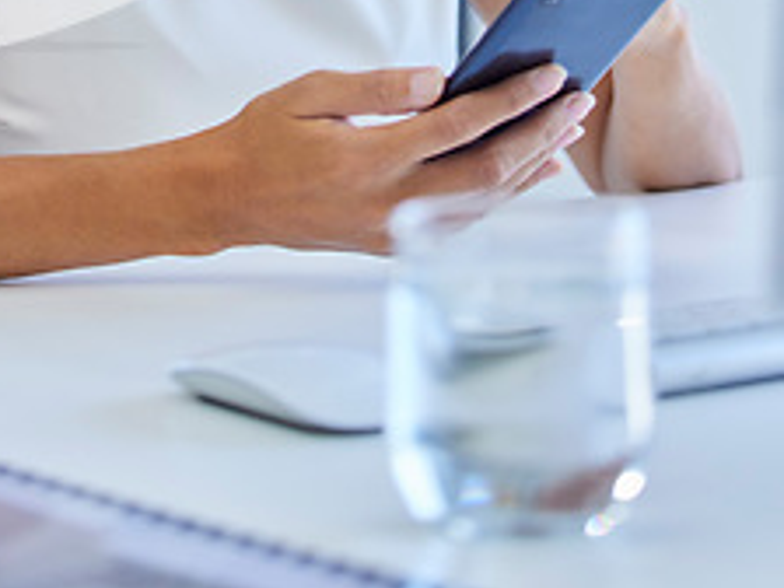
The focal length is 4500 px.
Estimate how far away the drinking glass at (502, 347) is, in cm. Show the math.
Opposite edges: (519, 199), (519, 530)
Real size ≈ 10.3 cm
Size in the image = 530 - 199 = 331 px
Depth = focal length · real size / size in the image = 4500 · 10.3 / 331 = 140.0 cm
